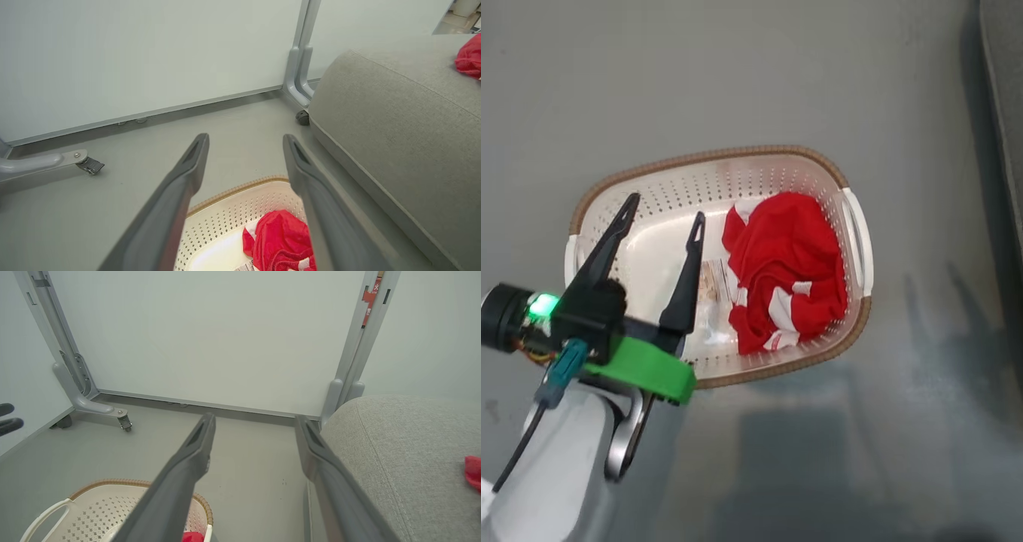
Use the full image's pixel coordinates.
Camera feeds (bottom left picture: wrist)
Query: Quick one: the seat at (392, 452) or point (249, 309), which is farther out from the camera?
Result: When point (249, 309) and the seat at (392, 452) are compared by camera distance, the farther is point (249, 309).
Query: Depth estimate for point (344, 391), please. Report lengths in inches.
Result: From where the picture was taken, point (344, 391) is about 25.5in away.
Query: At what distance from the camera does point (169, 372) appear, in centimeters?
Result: In this image, the depth of point (169, 372) is roughly 73.9cm.
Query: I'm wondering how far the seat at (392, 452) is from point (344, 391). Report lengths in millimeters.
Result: The direct distance between point (344, 391) and the seat at (392, 452) works out to 439mm.
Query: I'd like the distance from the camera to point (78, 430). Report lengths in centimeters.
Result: From the viewpoint of this photo, point (78, 430) is 76.8cm away.
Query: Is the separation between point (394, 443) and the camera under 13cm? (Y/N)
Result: N
